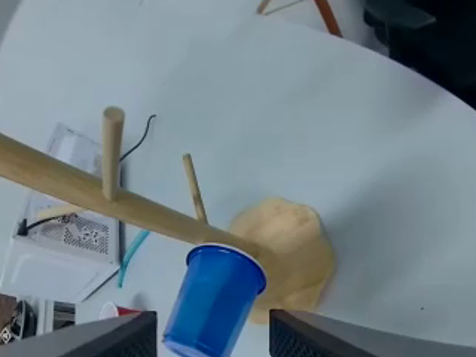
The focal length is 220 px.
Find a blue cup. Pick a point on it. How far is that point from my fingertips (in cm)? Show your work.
Where the fingertips would meet: pixel (228, 306), depth ≈ 11.0 cm
Blue cup: pixel (214, 305), depth ≈ 14.4 cm
Ahead = object depth - fingertip depth = 14.4 - 11.0 = 3.4 cm
Right of the fingertips ≈ -0.7 cm
Down from the fingertips ≈ 1.6 cm
Distance = √(ahead² + right² + down²) = √(3.4² + (-0.7)² + 1.6²) = 3.8 cm
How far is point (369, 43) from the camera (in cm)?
71.8
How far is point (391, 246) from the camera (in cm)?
18.6
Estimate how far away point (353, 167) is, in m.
0.240
